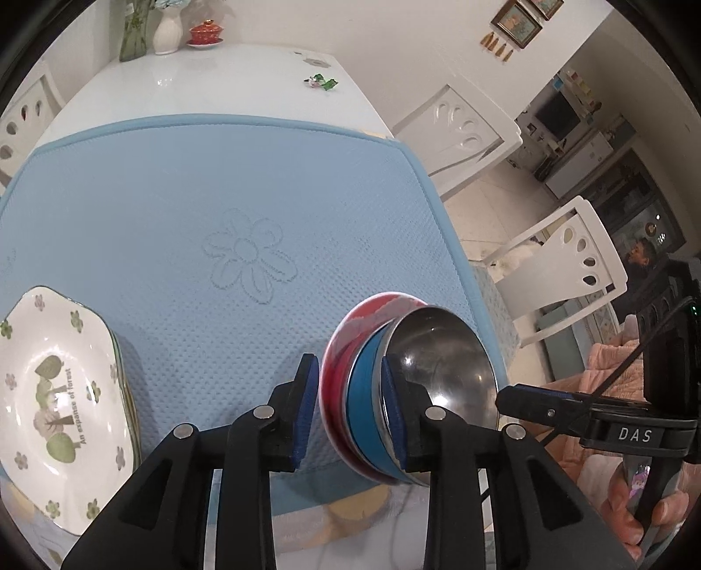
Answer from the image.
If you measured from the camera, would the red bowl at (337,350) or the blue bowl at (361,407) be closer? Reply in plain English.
That's the blue bowl.
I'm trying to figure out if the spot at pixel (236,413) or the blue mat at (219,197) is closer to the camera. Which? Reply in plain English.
The spot at pixel (236,413) sits closer.
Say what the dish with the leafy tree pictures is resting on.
It is resting on the blue mat covering the table.
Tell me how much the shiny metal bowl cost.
I can't tell what the metal bowl cost from the photo.
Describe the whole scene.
A black gripper is held over a dining table covered with a quilted blue mat, where a stack of nested bowls and a patterned white dish are sitting. White chairs surround the table, and a vase and a small red pot stand near its far end. A person is partly visible on the right, with more of the room behind.
